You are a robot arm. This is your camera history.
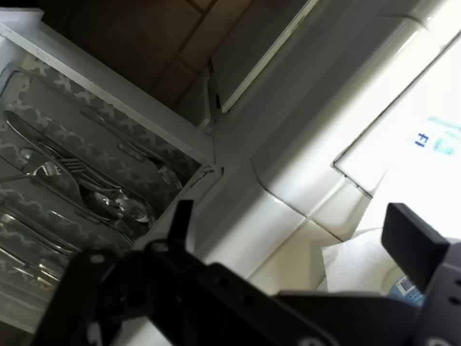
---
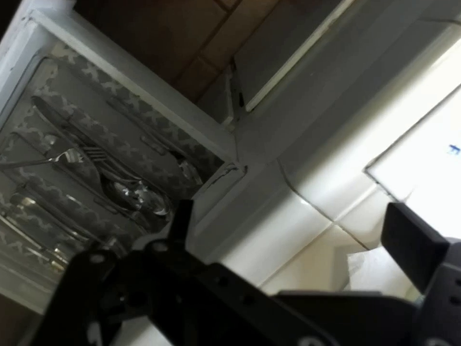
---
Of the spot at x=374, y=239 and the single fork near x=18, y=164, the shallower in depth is the spot at x=374, y=239.
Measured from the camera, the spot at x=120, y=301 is 111 mm away.
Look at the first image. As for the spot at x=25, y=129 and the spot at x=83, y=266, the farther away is the spot at x=25, y=129.
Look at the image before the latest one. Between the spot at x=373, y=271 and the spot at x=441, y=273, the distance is 250 mm.
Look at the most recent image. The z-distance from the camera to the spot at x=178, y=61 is 1303 mm.
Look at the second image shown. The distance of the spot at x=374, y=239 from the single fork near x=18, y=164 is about 480 mm.
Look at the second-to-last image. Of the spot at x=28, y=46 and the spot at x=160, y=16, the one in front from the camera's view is the spot at x=28, y=46.
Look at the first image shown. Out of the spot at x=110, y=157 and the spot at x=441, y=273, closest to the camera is the spot at x=441, y=273.
